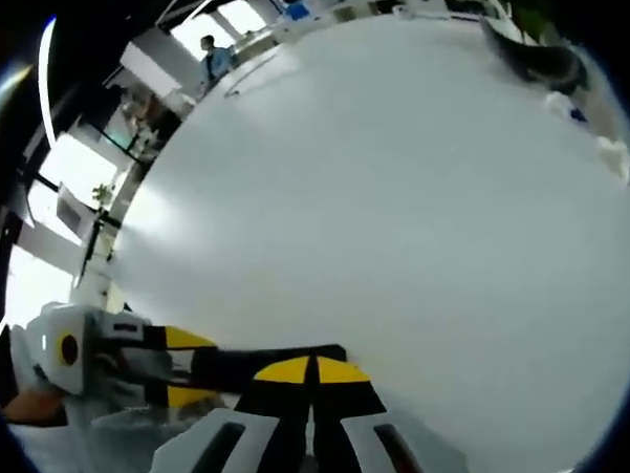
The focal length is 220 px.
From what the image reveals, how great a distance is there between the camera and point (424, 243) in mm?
136

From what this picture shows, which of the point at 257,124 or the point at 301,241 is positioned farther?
the point at 257,124

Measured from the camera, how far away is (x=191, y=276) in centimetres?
23.6

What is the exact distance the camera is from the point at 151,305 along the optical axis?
0.26m

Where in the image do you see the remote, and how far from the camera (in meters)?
(251, 364), 0.142 meters

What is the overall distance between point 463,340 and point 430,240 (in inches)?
2.71

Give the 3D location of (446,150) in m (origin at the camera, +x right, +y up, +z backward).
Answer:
(0.113, 0.076, -0.157)

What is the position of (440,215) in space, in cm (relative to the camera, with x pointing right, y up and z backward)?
(8.8, 1.6, -13.8)

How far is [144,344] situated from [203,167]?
1.065 ft

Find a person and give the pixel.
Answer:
(216,56)

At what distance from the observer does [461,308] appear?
0.352 feet

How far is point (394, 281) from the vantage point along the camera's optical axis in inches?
5.31

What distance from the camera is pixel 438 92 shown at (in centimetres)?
19.1

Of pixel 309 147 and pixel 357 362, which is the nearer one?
pixel 357 362

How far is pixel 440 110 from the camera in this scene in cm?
17.8

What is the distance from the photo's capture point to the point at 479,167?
137mm

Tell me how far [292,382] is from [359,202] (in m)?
0.14

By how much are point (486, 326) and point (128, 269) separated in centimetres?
61.9

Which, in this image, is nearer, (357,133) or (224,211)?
(357,133)
